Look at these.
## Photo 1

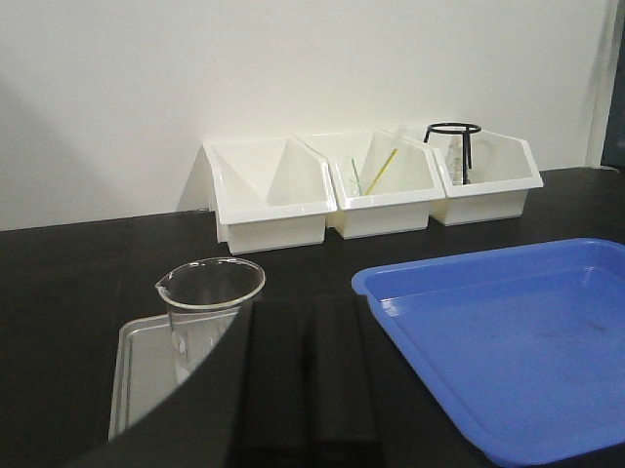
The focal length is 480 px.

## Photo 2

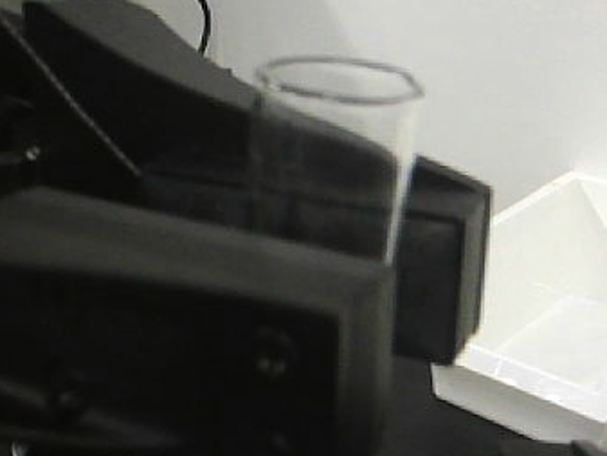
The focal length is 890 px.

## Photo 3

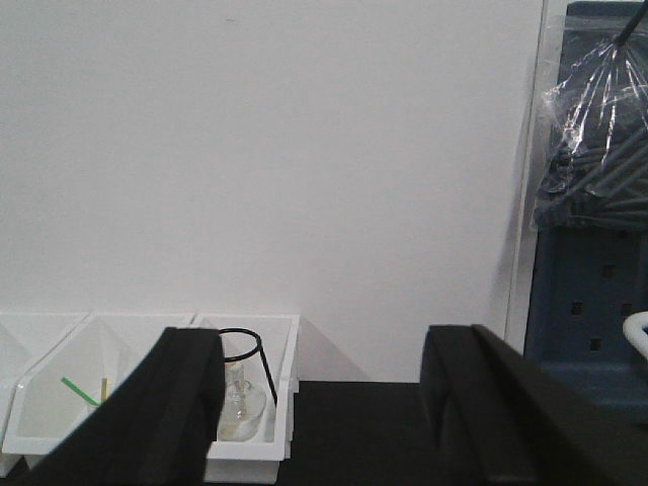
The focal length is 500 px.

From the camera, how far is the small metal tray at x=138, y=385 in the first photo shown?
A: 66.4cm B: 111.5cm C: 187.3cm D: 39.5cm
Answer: D: 39.5cm
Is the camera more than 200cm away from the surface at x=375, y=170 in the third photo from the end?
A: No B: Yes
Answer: A: No
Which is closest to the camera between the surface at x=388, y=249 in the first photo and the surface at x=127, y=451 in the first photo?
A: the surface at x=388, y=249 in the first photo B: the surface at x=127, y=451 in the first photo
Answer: B: the surface at x=127, y=451 in the first photo
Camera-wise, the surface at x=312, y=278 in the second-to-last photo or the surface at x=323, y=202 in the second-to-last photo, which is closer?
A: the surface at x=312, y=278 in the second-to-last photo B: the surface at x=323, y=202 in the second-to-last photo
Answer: A: the surface at x=312, y=278 in the second-to-last photo
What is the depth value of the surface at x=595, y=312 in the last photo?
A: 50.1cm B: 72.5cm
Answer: B: 72.5cm
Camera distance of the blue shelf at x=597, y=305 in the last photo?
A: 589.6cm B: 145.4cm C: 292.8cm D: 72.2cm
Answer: D: 72.2cm
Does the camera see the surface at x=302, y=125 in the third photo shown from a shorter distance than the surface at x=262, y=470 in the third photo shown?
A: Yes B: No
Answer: B: No
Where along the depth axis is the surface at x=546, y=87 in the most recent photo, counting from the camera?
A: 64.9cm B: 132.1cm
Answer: A: 64.9cm
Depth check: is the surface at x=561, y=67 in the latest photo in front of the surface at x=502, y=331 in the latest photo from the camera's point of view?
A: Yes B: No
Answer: A: Yes
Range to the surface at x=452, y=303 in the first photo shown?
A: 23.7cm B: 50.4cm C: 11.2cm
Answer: B: 50.4cm
